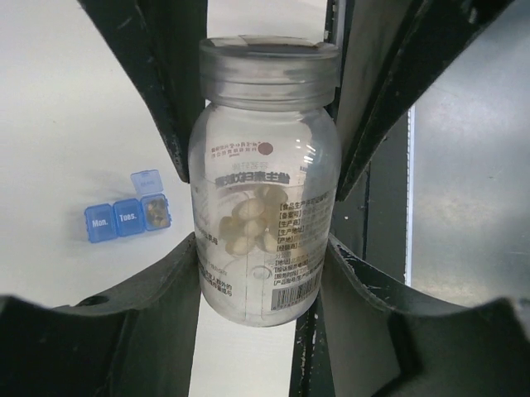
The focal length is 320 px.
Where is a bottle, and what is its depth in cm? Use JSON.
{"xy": [263, 159], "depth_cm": 9.3}
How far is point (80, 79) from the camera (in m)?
0.39
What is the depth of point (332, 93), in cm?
9.7
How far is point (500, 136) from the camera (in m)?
0.50
